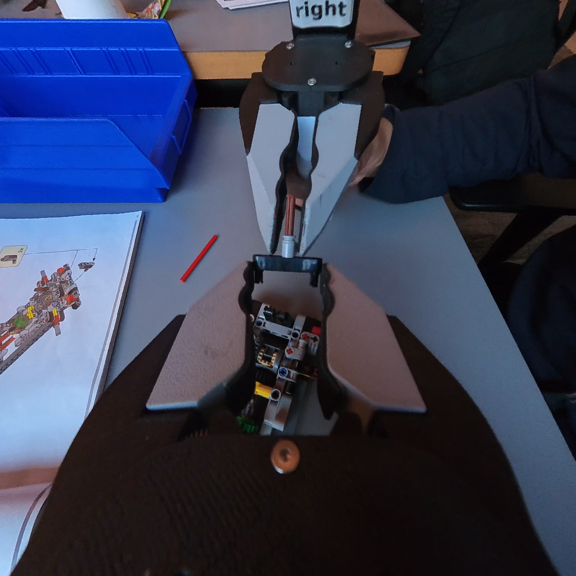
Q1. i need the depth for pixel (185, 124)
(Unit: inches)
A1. From where the picture was taken, pixel (185, 124) is about 12.3 inches away.

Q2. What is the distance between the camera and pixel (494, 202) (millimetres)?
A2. Along the camera's viewing axis, pixel (494, 202) is 329 millimetres out.

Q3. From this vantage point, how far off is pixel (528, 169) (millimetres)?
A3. The estimated depth of pixel (528, 169) from the camera is 275 millimetres.

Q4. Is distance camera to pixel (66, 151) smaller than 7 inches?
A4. Nope.

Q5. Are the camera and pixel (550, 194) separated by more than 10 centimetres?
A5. Yep.

